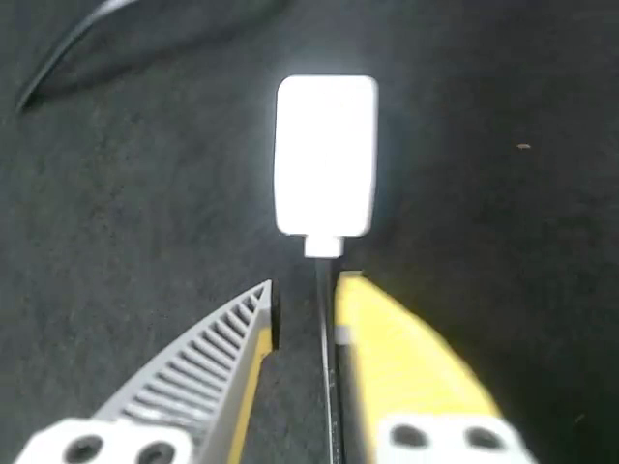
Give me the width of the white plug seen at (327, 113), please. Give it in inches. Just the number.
1.2
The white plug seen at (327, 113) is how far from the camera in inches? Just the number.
5.4
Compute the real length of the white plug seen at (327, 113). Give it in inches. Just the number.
2.2
